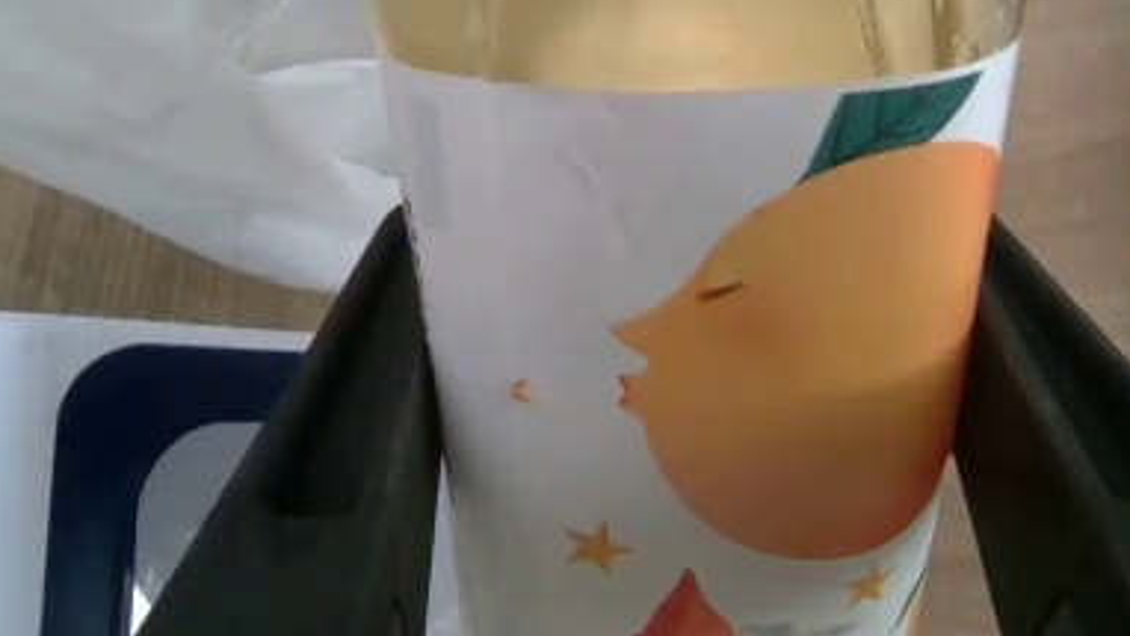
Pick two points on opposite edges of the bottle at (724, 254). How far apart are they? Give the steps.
Real size ≈ 5.2 cm
Edge pixels: (418, 254), (980, 254)
Apparent size = 980 - 418 = 562 px
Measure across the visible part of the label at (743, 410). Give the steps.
Real size ≈ 5.1 cm
Edge pixels: (445, 416), (954, 406)
Apparent size = √((954 - 445)² + (416 - 406)²) = 509 px
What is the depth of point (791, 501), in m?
0.09
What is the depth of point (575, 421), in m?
0.09
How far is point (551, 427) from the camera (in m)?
0.09
